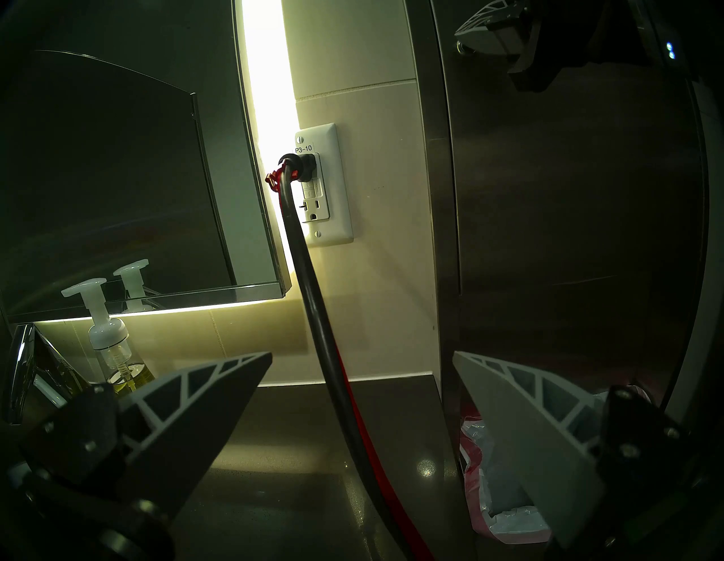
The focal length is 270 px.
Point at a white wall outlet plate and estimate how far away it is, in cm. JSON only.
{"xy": [318, 141], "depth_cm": 26.6}
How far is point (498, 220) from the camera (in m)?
0.281
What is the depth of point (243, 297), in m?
0.263
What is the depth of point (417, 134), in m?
0.263
